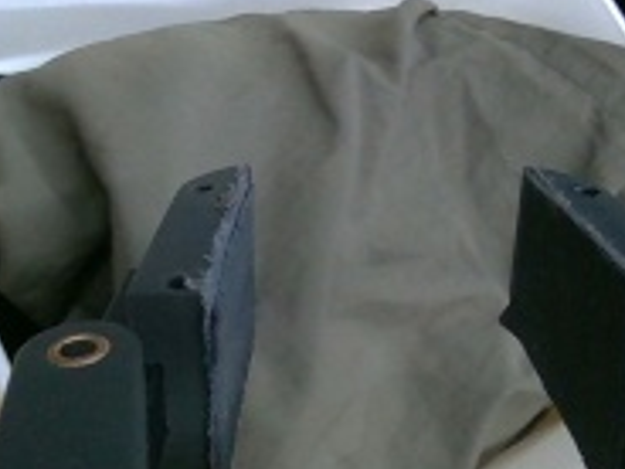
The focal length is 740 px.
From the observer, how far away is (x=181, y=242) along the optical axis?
85 millimetres

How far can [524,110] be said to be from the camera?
26.5 cm

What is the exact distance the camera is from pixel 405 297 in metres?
0.206

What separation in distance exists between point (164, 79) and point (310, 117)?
42mm

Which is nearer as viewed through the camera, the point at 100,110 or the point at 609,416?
the point at 609,416

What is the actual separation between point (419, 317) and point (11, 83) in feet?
0.407

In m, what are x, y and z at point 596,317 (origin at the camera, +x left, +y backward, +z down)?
(-0.031, -0.082, 0.009)

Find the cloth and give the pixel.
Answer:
(368,192)

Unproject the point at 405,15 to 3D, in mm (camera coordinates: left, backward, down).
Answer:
(-34, -259, -79)

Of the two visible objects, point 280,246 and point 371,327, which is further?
point 371,327

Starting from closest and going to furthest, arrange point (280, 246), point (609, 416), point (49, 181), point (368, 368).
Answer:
point (609, 416), point (49, 181), point (280, 246), point (368, 368)

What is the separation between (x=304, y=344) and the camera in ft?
0.534

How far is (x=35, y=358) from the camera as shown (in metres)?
0.068

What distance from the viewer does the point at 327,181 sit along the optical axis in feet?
0.593

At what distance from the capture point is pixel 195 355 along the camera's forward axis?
76 mm

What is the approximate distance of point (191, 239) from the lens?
0.281ft

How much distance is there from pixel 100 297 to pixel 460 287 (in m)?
0.112

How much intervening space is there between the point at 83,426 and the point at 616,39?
287mm
